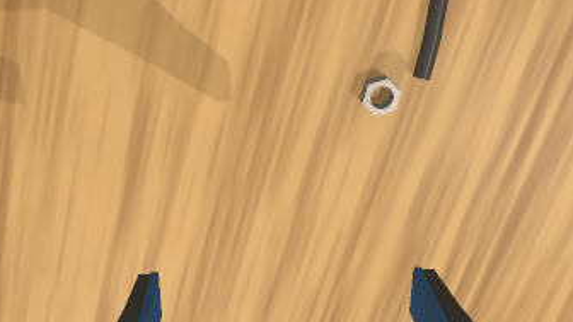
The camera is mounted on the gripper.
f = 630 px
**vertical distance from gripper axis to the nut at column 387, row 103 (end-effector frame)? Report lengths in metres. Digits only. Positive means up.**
+0.027

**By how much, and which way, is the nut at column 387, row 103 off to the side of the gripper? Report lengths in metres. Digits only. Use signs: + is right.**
+0.044

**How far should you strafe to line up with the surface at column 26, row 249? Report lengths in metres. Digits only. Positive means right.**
-0.103

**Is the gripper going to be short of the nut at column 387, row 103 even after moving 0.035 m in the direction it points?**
yes

